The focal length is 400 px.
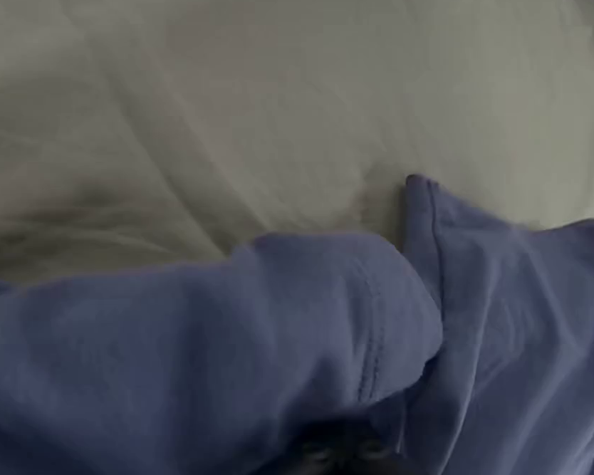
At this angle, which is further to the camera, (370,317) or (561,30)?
(561,30)

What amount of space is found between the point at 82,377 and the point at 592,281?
203 mm

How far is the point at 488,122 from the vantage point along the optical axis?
0.602ft

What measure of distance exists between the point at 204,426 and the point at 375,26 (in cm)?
14.6

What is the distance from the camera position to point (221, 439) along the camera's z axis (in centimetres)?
7.6

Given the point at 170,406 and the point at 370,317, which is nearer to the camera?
the point at 170,406

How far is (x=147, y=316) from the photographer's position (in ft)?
0.245

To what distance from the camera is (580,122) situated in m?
0.314

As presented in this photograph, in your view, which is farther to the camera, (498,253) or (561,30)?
(561,30)

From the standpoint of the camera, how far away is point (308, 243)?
94 mm

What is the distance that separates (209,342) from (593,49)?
27.73 inches

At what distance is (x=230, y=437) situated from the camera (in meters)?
0.077

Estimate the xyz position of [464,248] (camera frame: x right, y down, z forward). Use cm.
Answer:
(5.7, 0.4, 13.1)

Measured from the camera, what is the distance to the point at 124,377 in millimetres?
69

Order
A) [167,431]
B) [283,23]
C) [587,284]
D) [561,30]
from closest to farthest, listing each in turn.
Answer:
[167,431] → [283,23] → [587,284] → [561,30]

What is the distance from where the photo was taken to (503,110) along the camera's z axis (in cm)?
19.9

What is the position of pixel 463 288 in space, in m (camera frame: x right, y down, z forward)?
(0.055, 0.017, 0.124)

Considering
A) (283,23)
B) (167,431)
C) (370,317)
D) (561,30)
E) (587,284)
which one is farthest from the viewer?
(561,30)

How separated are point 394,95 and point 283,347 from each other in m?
0.104

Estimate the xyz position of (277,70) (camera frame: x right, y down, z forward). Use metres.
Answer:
(-0.007, -0.049, 0.113)

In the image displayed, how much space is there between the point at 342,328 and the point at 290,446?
0.030 meters

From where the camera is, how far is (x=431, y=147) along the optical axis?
0.149 meters

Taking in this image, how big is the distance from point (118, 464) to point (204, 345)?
3.0 cm
